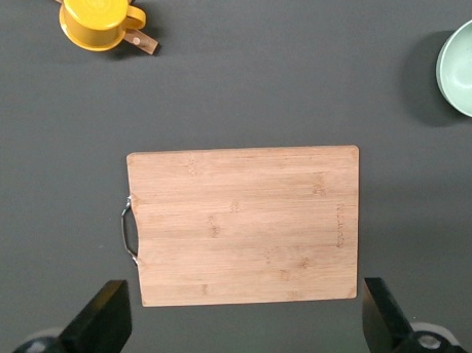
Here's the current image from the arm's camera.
Q: Edge to edge, how wide is the wooden cutting board?
A) 32.3 centimeters
B) 17.3 centimeters
A: A) 32.3 centimeters
Q: Depth of the wooden cutting board from the viewer?
A) 32.6 centimeters
B) 105.7 centimeters
C) 18.1 centimeters
D) 58.7 centimeters
A: D) 58.7 centimeters
